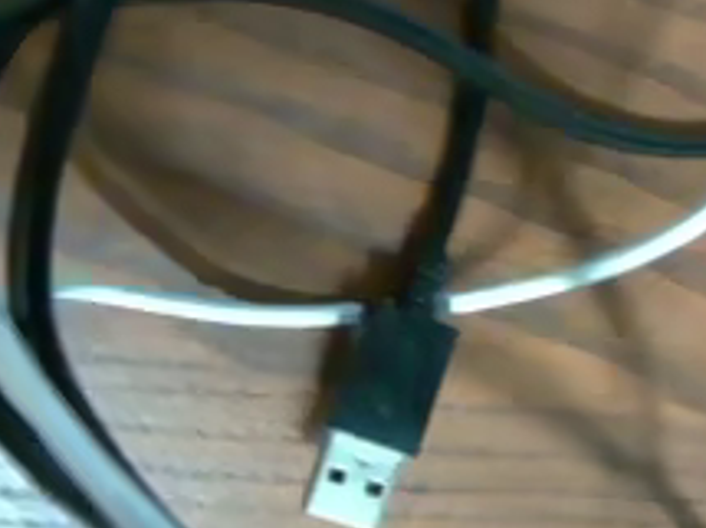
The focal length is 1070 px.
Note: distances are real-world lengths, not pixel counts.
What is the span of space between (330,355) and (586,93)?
60mm

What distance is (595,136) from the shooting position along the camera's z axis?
17.4 cm

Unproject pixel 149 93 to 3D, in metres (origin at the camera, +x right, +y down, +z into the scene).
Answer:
(-0.028, -0.024, 0.151)

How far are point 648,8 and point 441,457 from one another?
3.28 inches

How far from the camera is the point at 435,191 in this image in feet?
0.555

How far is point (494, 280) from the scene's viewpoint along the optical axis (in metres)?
0.176

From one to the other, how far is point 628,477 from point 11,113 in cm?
12.3

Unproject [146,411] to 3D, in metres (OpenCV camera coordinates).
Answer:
(-0.030, 0.022, 0.161)

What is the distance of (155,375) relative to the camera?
16.0 cm

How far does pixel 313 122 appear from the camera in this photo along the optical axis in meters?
0.160

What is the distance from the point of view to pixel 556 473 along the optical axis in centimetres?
18.9

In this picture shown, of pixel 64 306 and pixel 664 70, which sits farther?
pixel 664 70

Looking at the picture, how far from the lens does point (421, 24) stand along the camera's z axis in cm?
15.8

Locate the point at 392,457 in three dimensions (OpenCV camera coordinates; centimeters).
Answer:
(0.6, 3.0, 16.9)

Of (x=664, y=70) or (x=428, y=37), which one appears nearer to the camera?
(x=428, y=37)

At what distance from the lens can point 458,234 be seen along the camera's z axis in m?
0.172

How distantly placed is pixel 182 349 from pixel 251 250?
0.70 inches

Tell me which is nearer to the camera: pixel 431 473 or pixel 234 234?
pixel 234 234

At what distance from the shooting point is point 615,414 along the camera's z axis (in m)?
0.191

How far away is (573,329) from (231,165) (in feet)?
0.220

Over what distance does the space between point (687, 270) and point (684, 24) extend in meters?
0.044
